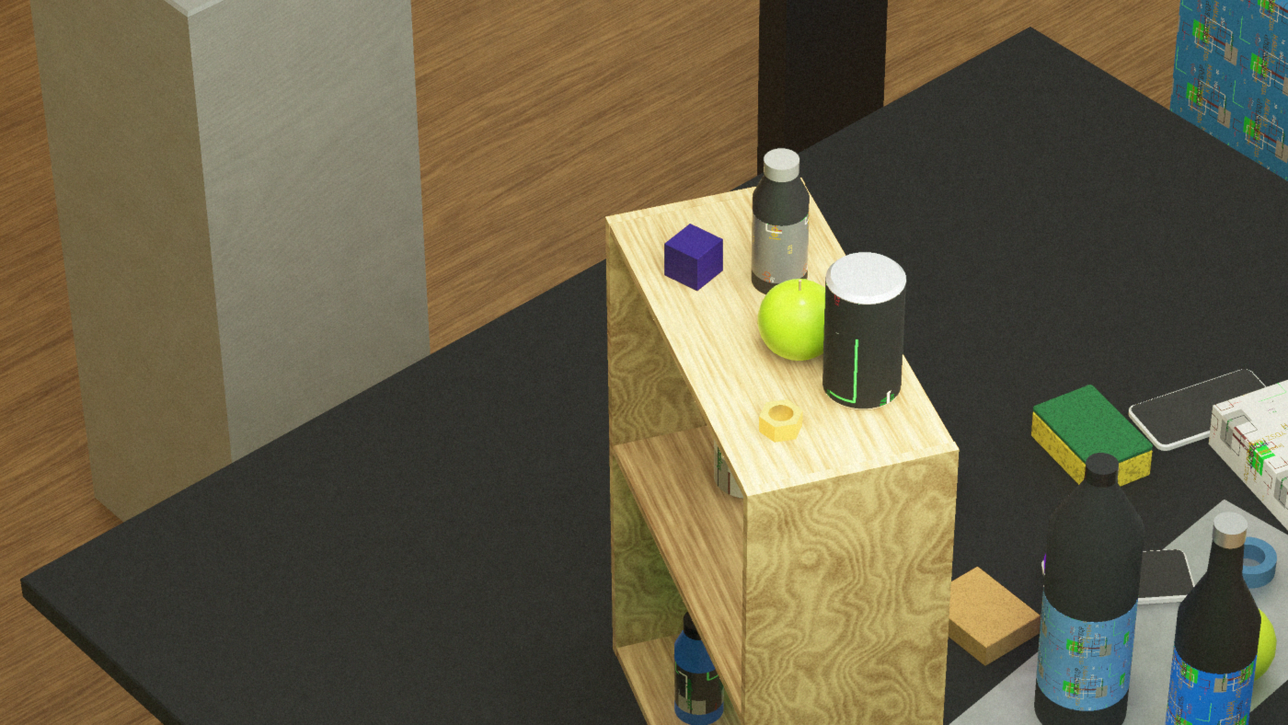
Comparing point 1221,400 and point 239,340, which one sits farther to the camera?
point 239,340

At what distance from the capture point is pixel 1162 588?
386.7 centimetres

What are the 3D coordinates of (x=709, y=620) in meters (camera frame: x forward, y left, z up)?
(3.460, -0.058, -0.227)

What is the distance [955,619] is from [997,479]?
0.790 ft

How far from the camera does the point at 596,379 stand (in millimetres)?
4131

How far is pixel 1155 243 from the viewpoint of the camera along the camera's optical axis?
4.301 meters

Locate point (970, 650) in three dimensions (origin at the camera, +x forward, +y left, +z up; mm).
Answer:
(3808, -316, -279)

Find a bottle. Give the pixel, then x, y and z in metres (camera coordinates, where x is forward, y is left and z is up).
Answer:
(1089, 602), at (3.603, -0.409, -0.220)

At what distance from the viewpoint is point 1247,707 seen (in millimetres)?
3624

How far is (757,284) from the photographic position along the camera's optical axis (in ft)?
11.139

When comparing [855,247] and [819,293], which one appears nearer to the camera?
[819,293]

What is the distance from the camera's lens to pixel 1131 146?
4.436 meters

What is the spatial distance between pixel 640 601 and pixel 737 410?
54.1cm

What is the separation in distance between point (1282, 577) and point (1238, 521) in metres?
0.402

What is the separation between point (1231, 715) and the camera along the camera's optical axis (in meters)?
3.611

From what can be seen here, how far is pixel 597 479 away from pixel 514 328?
259 millimetres

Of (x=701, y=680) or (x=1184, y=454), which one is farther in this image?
(x=1184, y=454)

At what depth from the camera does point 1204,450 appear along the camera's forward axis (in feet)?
13.248
